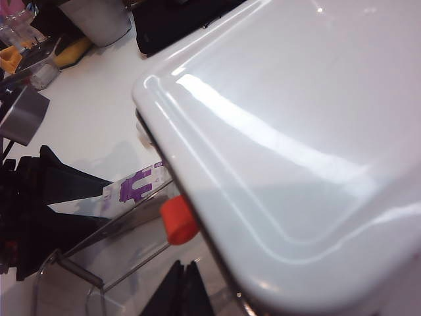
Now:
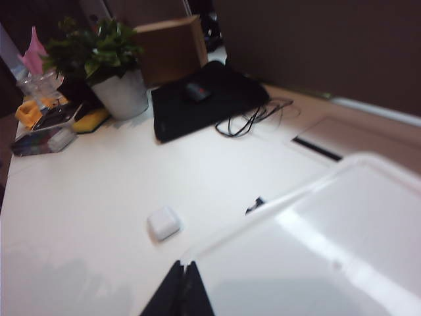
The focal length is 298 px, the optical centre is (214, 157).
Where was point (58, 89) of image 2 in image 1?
[32, 25]
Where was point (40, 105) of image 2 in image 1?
[19, 49]
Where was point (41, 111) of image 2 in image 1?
[21, 54]
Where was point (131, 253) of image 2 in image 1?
[123, 162]
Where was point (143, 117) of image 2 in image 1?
[127, 38]
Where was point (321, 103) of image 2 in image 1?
out of view
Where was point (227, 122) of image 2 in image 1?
[217, 20]
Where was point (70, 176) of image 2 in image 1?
[57, 108]
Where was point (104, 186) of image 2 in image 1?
[91, 109]
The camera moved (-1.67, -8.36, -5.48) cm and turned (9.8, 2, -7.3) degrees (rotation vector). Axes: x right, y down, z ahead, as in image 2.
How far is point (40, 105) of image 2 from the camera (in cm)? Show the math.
Same point in image 1: (19, 49)
Lens distortion: small
Without the rotation = (19, 49) rotated by (-9.8, -2, 7.3) degrees = (26, 79)
Disparity in y = 79 - 105 = -26 px
Pixels from centre = 79 - 157 = -78 px
Depth = (focal length × move down - pixels from centre × move ahead) / disparity = (298 × (-8.36) - (-78) × (-5.48)) / (-26) = (-2491.28 - 427.44) / (-26) = -2918.72 / (-26) = 112.3 cm
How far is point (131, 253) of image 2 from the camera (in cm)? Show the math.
Same point in image 1: (123, 162)
Lens distortion: small
Without the rotation = (123, 162) rotated by (-9.8, -2, 7.3) degrees = (107, 201)
Disparity in y = 201 - 253 = -52 px
Pixels from centre = 201 - 157 = 44 px
Depth = (focal length × move down - pixels from centre × move ahead) / disparity = (298 × (-8.36) - 44 × (-5.48)) / (-52) = (-2491.28 - (-241.12)) / (-52) = -2250.16 / (-52) = 43.3 cm
